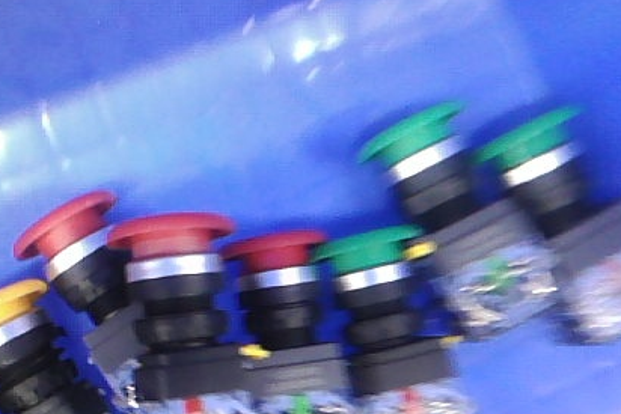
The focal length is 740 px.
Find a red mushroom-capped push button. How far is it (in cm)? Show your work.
Pixel: (80, 217)
Opposite edges: (15, 256), (115, 197)
Apparent span = sqrt((115 - 15)^2 + (256 - 197)^2) = 116 px
Real span ≈ 3.7 cm
Distance = focal length * real span / apparent span = 740 * 3.7 / 116 = 23.6 cm
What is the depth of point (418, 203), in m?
0.248
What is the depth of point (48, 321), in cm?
23.7
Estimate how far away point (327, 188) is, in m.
0.269
